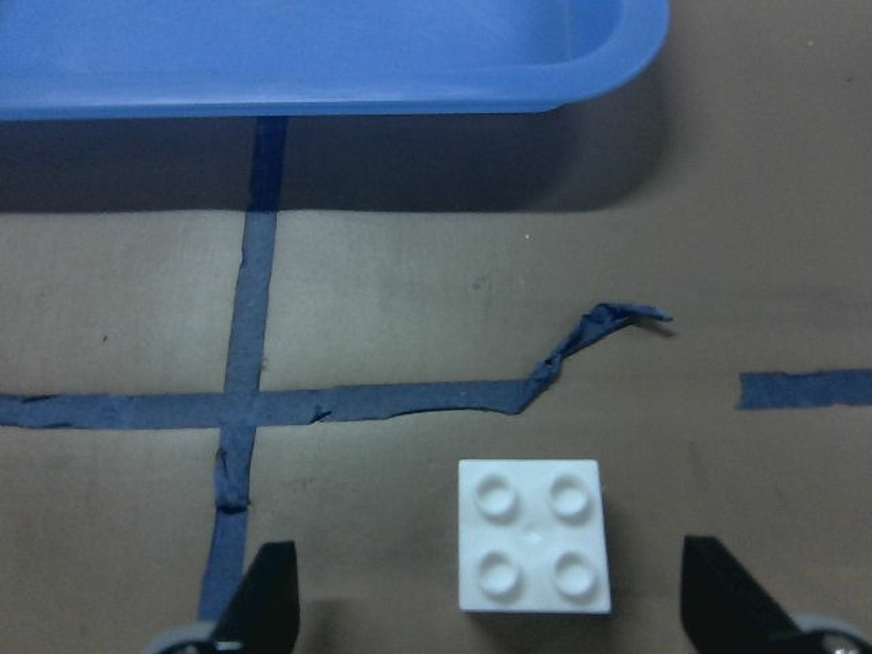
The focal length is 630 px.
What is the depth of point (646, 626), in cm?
15.0
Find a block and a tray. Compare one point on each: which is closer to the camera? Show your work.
Block: pixel (532, 548), depth: about 13.8 cm
Tray: pixel (101, 57), depth: about 23.2 cm
Comparison: 13.8 < 23.2
Answer: block
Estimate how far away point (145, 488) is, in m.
0.169
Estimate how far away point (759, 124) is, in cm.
20.6
